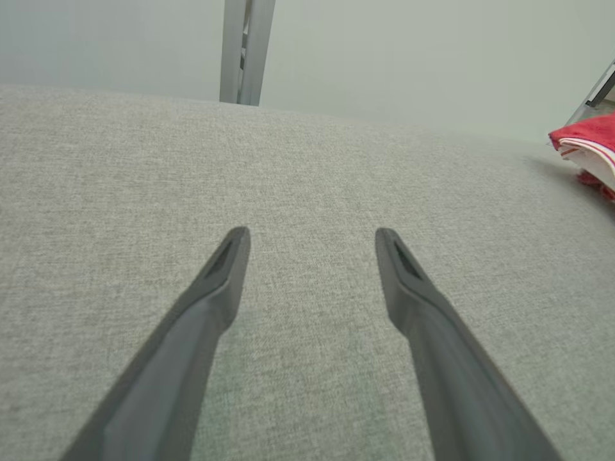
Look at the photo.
**Which is the more distant of the surface at (224, 299) and the surface at (280, 435)?
(A) the surface at (280, 435)
(B) the surface at (224, 299)**
A

**Can you tell if the surface at (421, 129) is closer to the camera than the surface at (65, 99)?
(A) No
(B) Yes**
A

**what depth is the surface at (433, 230) at
(A) 40 centimeters
(B) 21 centimeters**
B

**How far from the camera would you say the surface at (419, 440) is?
(A) 12 centimeters
(B) 8 centimeters**
A

**depth of the surface at (355, 353)
(A) 29 centimeters
(B) 13 centimeters
(C) 63 centimeters**
B

**what's the real distance the surface at (280, 435) to the surface at (419, 440)
(A) 5 centimeters
(B) 11 centimeters**
A

